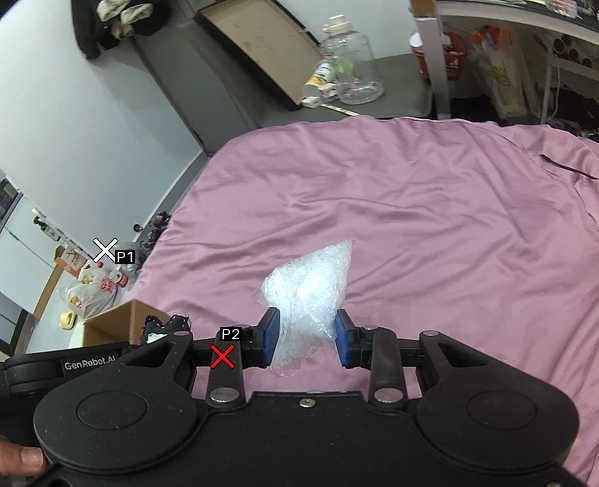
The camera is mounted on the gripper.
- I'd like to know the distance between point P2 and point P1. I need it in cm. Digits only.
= 146.9
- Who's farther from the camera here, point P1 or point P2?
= point P1
